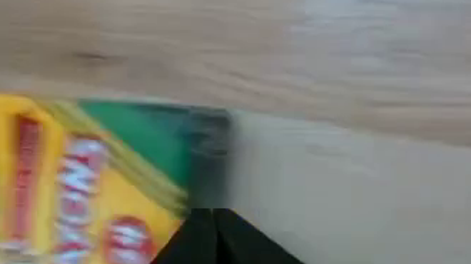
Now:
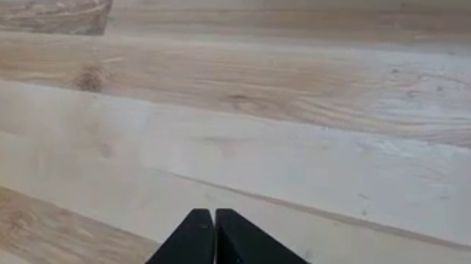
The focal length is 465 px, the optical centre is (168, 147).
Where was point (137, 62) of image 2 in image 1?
out of view
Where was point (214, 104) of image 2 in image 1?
[59, 70]
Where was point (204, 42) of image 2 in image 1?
out of view
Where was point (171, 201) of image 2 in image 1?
hidden
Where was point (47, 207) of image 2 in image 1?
out of view
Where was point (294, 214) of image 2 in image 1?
out of view
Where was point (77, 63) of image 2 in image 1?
out of view
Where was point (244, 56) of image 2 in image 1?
out of view
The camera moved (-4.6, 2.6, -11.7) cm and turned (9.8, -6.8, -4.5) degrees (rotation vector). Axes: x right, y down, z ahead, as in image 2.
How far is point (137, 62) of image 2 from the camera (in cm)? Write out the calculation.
In image 1: out of view, so can't triangulate
Estimated depth ≈ 32.6 cm
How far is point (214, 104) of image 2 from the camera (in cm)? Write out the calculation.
In image 1: (59, 70)
Lens distortion: small
Corrected for the turn = (59, 70) rotated by (-9.8, 6.8, 4.5) degrees = (120, 145)
Parallax in x = 120 − 214 = -94 px
Pixels from centre = 120 − 168 = -48 px
Depth = (focal length × move right − pixels from centre × move ahead) ÷ parallax = (465 × (-4.6) − (-48) × (-11.7)) ÷ (-94) = (-2139 − 561.6) ÷ (-94) = -2700.6 ÷ (-94) = 28.7 cm
